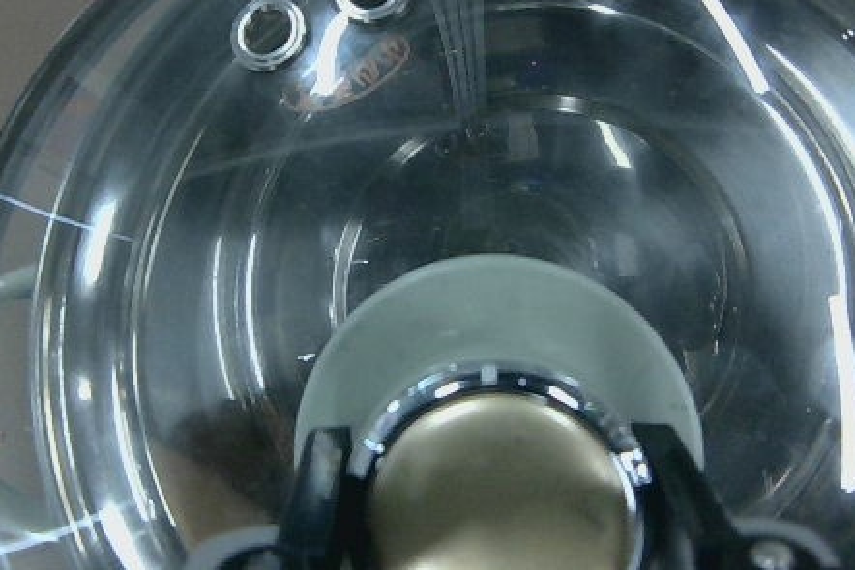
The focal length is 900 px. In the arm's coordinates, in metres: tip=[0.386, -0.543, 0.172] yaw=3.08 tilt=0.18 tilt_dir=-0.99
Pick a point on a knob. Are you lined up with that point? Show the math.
Knob: at (498, 503)
Where the gripper would land: (487, 476)
Offset right in the image ~ 0.003 m
Offset up in the image ~ 0.004 m
Image right, in the arm's axes = (cos(yaw), sin(yaw)) = (cos(3.08), sin(3.08)) = (-0.998, 0.062)
Image up, in the arm's axes = (-sin(yaw), cos(yaw)) = (-0.062, -0.998)
Move = offset right * image right + offset up * image up = 0.003 * (-0.998, 0.062) + 0.004 * (-0.062, -0.998) = (-0.003, -0.004) m
Target = tip + move = (0.386, -0.543) + (-0.003, -0.004) = (0.383, -0.547) m
Length of the move = sqrt((-0.003)**2 + (-0.004)**2) = 0.005 m
Lined up (within 0.02 m)? 0.005 < 0.02, so yes
